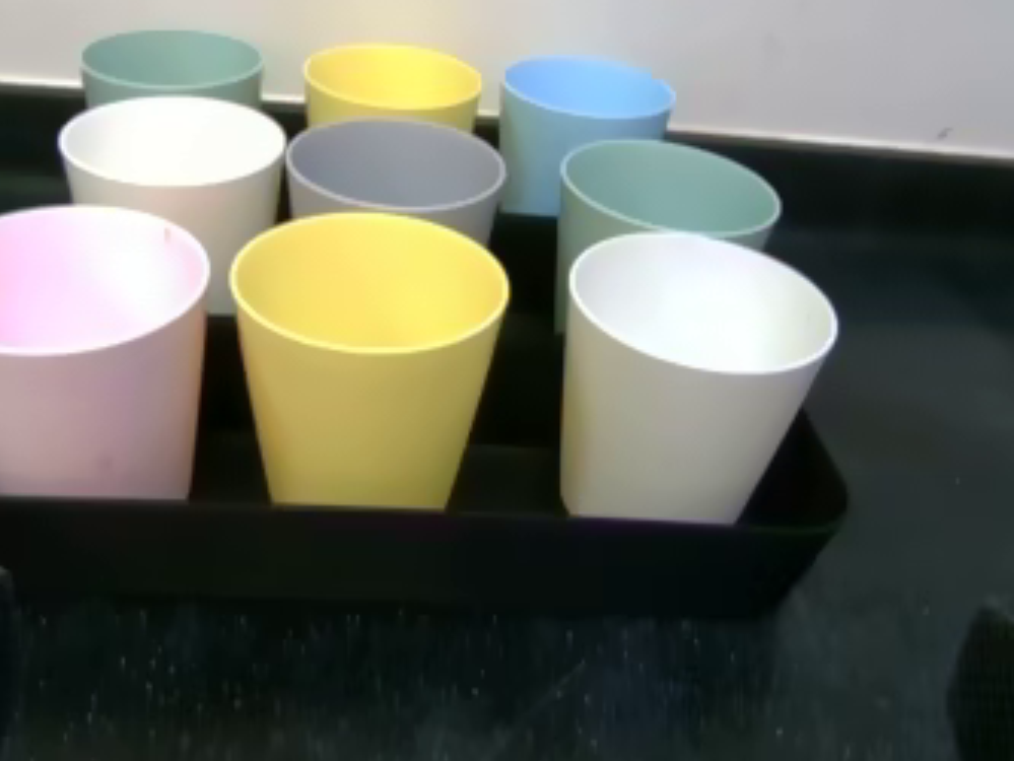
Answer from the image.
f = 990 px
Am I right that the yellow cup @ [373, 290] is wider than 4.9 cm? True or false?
True
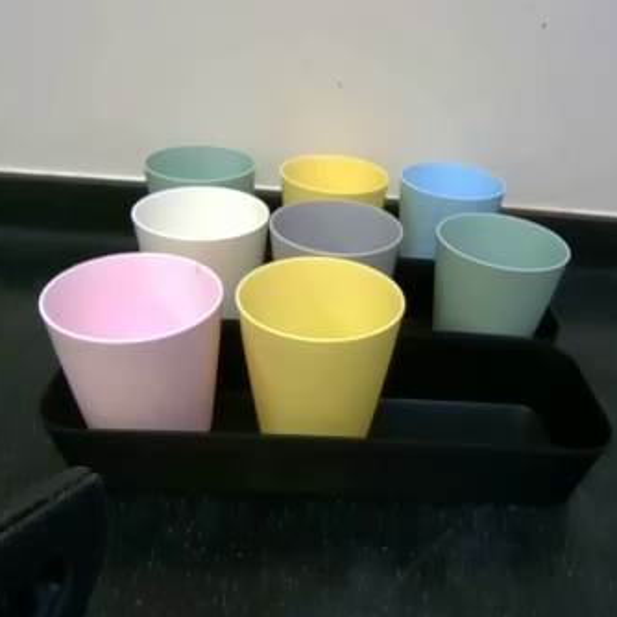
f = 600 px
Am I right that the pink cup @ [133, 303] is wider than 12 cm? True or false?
False
